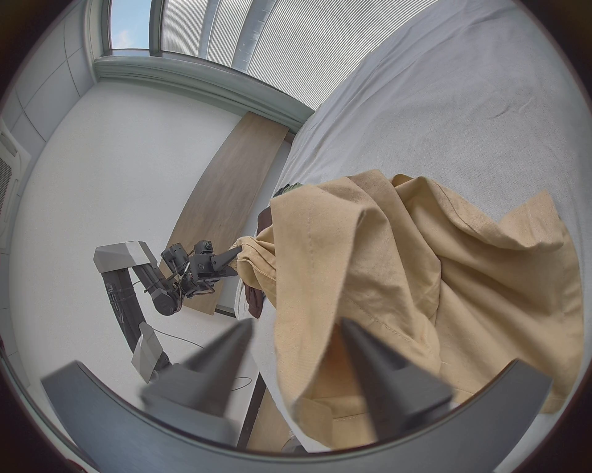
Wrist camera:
Let me know the depth of the surface at [168, 190]. 84.8 cm.
What is the depth value of the surface at [201, 216]? 87.6 cm.
Depth reading at the surface at [232, 108]? 108.6 cm.
Depth estimate for the surface at [193, 196], please. 87.5 cm.
Taking depth into account, what's the distance between the surface at [201, 216] and the surface at [232, 108]? 99.9 cm.
From where this photo was taken, how far away is the surface at [227, 184]? 96.5 cm.
Where along the depth axis is the surface at [232, 161], counting from the camera? 100.1 cm.
